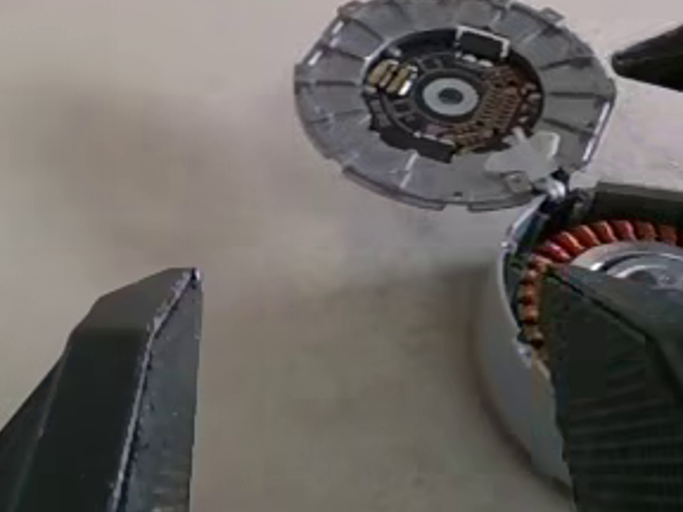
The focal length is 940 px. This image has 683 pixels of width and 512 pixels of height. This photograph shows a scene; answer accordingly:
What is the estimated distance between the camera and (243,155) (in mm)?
278

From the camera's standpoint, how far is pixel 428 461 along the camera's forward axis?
21.7cm

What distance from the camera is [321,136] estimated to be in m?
0.256

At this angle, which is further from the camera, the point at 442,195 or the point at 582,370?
the point at 442,195

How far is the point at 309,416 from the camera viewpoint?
219mm

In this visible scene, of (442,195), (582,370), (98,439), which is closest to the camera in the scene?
(98,439)

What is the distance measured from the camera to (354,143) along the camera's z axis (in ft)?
0.838

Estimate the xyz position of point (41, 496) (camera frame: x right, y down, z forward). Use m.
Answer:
(-0.021, 0.017, 0.065)

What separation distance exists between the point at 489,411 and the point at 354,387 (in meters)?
0.033

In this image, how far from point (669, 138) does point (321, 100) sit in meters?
0.121

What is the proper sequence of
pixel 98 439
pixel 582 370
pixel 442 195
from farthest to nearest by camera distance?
pixel 442 195
pixel 582 370
pixel 98 439

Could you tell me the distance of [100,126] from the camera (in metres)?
0.277

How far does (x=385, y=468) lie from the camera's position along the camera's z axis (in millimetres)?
213

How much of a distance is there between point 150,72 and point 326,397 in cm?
13.3

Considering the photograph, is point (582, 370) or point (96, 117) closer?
point (582, 370)

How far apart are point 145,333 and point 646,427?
0.043m

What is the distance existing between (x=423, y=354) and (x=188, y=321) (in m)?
0.143

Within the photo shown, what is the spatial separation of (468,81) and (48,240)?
0.421ft

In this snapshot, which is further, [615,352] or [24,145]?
[24,145]

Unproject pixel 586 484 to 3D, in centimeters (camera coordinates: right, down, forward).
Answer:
(2.5, 2.3, 9.9)

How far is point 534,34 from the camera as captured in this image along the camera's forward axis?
0.285m

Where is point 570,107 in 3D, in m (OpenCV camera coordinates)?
(0.063, -0.042, 0.267)

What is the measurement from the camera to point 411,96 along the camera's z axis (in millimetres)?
274
